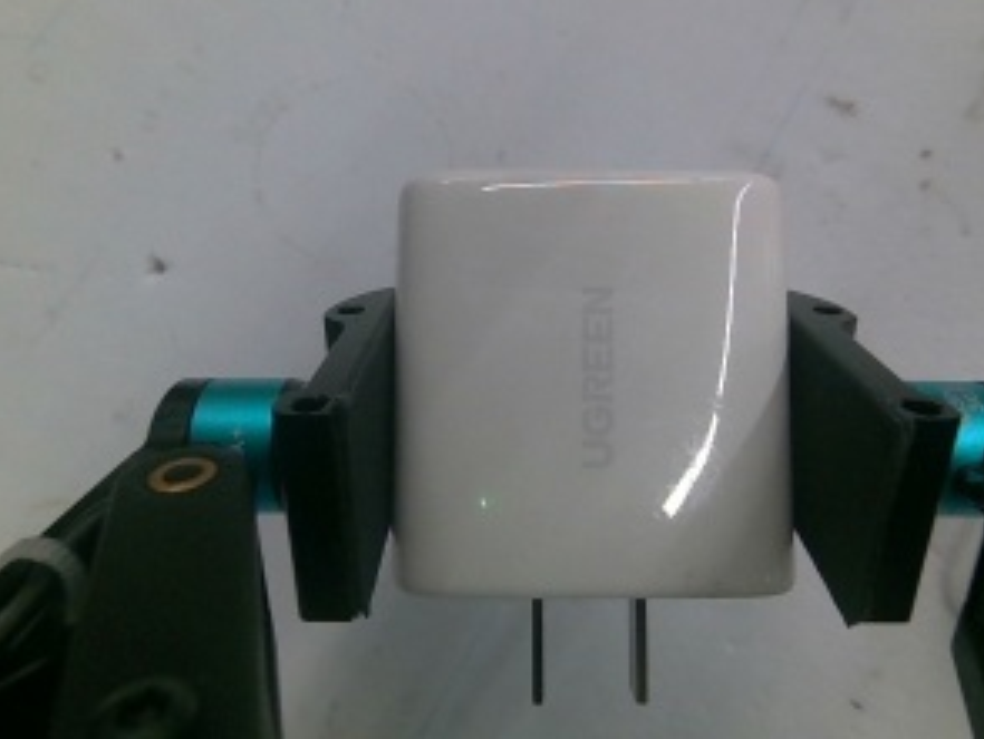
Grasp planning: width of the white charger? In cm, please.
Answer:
5.0 cm
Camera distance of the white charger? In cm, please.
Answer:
9.2 cm
